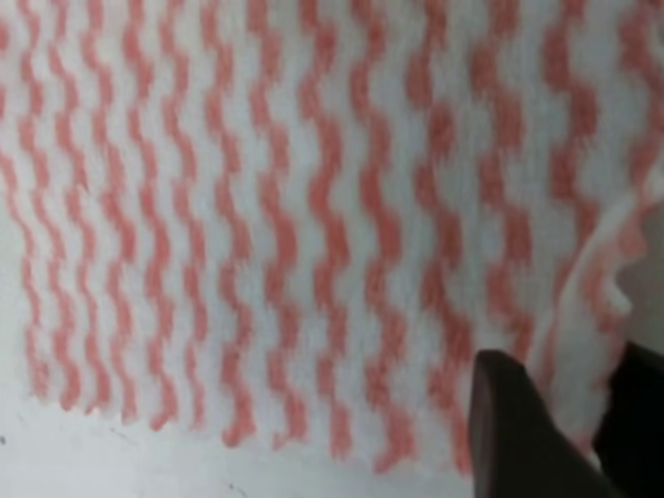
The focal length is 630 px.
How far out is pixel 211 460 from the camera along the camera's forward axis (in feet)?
0.60

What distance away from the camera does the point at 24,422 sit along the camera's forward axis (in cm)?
21.9

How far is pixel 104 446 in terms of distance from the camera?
0.669 feet

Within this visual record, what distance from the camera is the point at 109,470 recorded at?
206mm

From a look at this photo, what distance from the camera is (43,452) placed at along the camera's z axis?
0.22 metres

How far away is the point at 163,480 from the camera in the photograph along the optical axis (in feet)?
0.64

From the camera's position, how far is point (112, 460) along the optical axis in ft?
0.67

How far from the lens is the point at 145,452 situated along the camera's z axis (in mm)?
196

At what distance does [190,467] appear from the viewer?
0.19 meters
